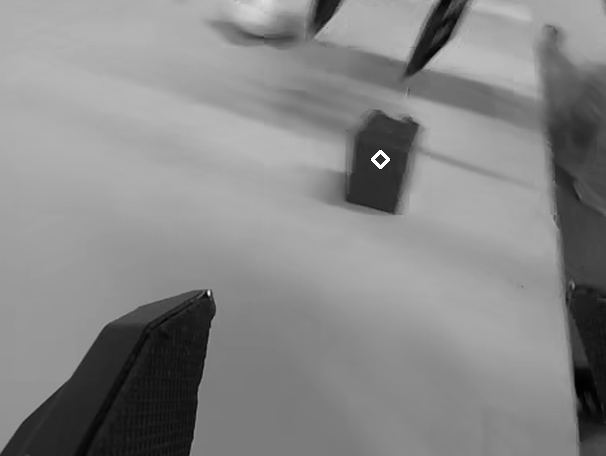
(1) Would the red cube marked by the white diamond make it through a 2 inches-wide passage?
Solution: yes
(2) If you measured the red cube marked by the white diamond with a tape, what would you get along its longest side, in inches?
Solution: 1.9 inches
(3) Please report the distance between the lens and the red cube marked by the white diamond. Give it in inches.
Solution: 9.7 inches
